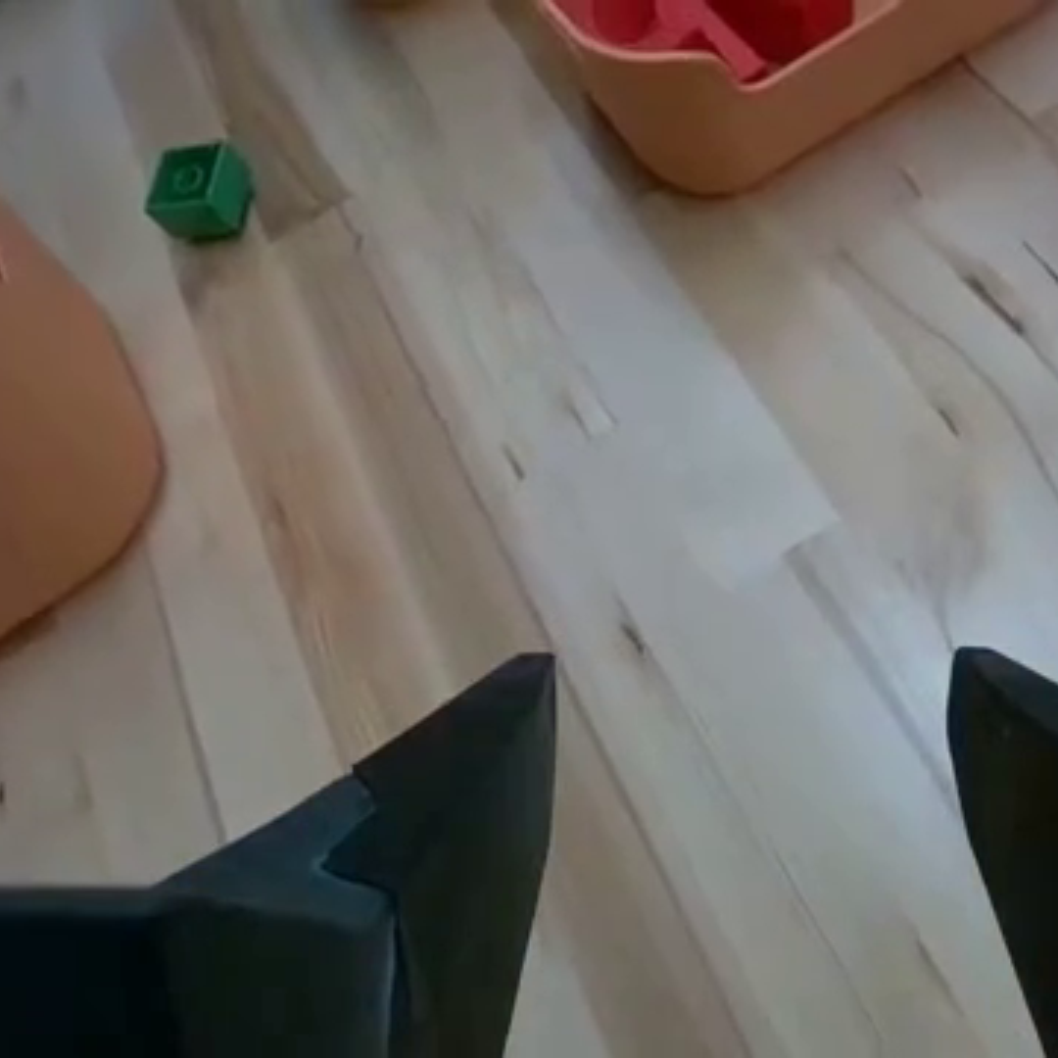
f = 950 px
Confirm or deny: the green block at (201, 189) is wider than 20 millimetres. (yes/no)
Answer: yes
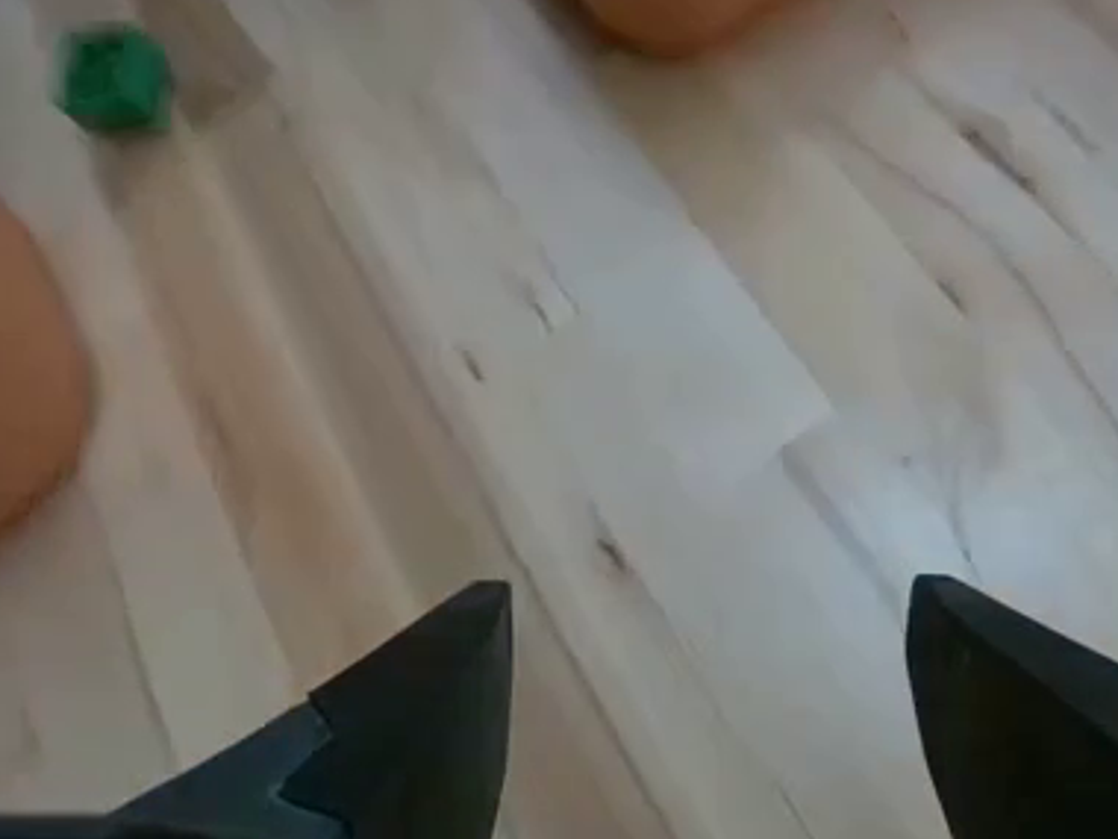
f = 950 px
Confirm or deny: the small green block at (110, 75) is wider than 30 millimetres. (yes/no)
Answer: yes
